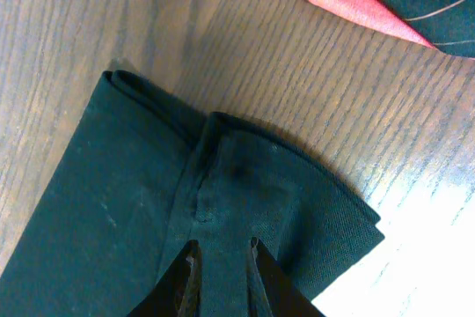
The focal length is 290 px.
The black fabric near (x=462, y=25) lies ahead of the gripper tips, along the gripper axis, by 1.9 inches.
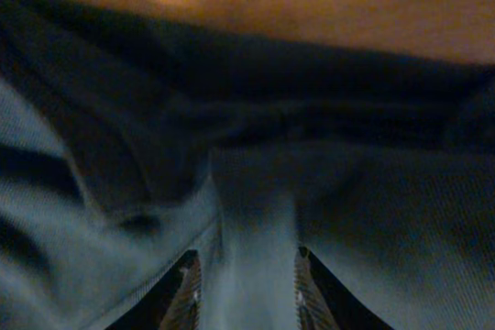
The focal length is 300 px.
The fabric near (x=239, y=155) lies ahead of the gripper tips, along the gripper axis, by 1.2 inches.
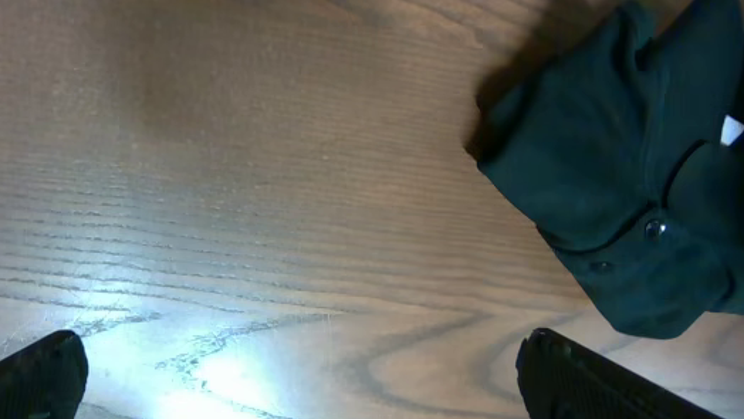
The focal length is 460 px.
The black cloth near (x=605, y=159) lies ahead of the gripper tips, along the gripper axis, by 7.6 inches.
